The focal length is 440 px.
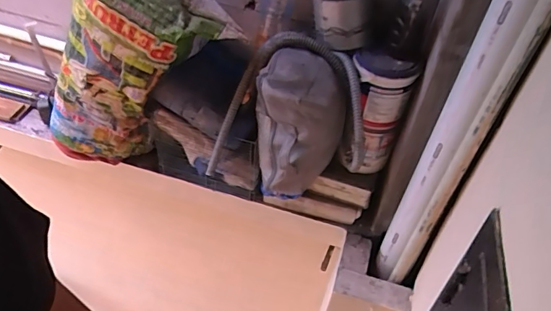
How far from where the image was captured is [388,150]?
1159mm

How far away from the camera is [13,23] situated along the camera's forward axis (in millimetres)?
1449

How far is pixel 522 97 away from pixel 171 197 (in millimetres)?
1189

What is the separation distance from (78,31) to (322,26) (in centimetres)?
54.7

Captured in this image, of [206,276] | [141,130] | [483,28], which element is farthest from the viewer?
[206,276]

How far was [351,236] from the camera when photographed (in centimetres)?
128.8

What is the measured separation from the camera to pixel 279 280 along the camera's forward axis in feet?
5.816

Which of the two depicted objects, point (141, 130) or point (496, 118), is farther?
point (141, 130)

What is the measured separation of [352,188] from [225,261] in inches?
31.74

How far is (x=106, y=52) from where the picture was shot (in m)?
0.972

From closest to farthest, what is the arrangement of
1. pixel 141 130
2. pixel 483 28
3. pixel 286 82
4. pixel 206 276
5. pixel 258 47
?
pixel 483 28, pixel 286 82, pixel 258 47, pixel 141 130, pixel 206 276

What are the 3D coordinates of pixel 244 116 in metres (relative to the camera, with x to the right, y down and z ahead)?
(-0.080, -0.101, 1.137)

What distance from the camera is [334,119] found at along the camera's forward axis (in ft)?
3.206

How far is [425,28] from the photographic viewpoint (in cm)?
96.0

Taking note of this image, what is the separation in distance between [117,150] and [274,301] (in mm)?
955

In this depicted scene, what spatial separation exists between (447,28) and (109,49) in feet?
2.315

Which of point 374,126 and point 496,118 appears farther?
point 374,126

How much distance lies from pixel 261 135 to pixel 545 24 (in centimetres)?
63.9

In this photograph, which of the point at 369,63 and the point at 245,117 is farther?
the point at 245,117

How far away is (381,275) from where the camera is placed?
4.006 ft

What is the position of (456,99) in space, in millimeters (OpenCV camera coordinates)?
(362, -112, 879)

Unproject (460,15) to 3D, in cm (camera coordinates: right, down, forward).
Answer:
(34.8, -26.2, 82.4)

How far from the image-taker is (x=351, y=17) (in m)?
0.979
